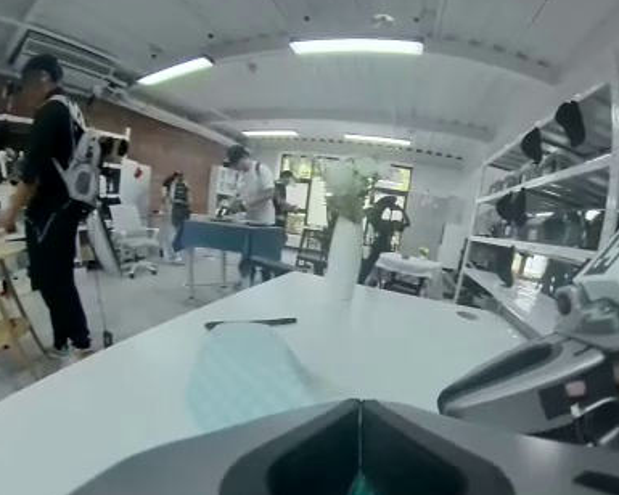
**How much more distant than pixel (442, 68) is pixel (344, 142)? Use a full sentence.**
Measured from the camera, pixel (344, 142) sits behind pixel (442, 68) by 2.40 m.

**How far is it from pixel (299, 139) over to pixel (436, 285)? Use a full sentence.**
The distance of pixel (299, 139) from pixel (436, 285) is about 3.98 m.

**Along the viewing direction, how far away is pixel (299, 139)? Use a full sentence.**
Pixel (299, 139) lies at roughly 4.88 m from the camera.

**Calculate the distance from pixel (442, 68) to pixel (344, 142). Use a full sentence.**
The distance separating pixel (442, 68) and pixel (344, 142) is roughly 2.52 m.

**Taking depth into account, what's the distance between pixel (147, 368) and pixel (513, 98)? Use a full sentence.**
From pixel (147, 368) to pixel (513, 98) it is 3.94 m.

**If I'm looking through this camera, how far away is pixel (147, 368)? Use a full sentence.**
From where the picture was taken, pixel (147, 368) is about 0.24 m away.

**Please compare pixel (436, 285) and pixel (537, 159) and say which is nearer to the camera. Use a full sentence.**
Comparing pixel (436, 285) with pixel (537, 159), the nearer to the camera is pixel (537, 159).

